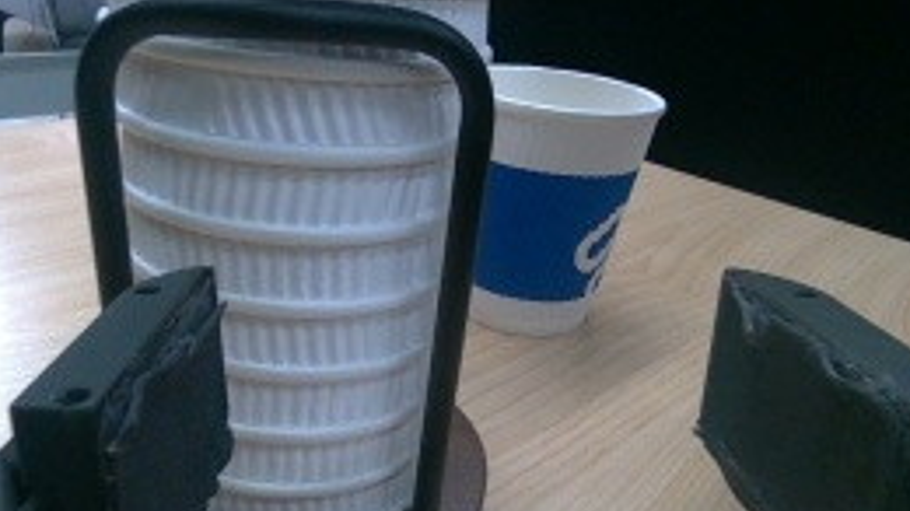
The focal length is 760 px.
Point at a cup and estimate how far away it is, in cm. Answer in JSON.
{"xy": [575, 120], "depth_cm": 25.2}
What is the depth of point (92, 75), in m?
0.122
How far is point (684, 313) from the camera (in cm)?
33.3
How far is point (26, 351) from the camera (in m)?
0.258
